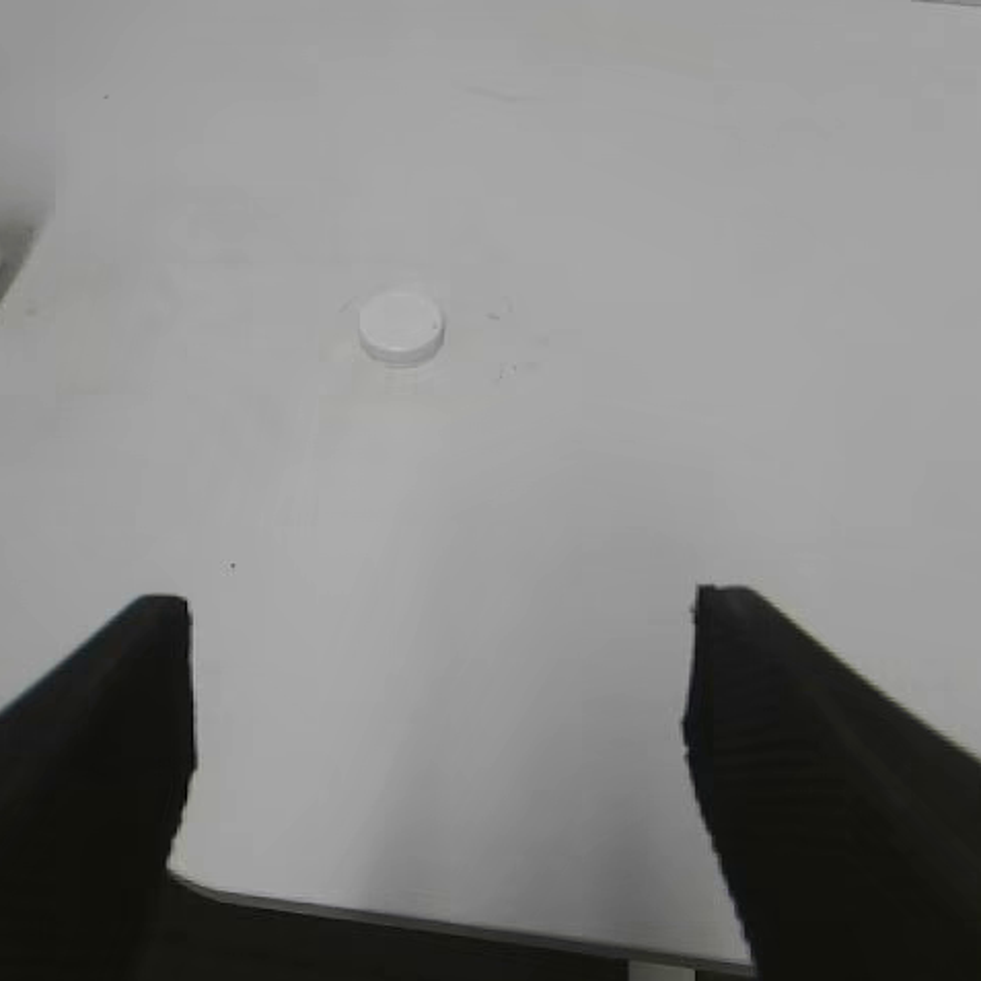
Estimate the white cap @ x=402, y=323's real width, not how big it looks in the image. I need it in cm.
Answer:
Close to 3.9 cm.
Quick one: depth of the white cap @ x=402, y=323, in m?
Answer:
The camera is 0.466 m from the white cap @ x=402, y=323.
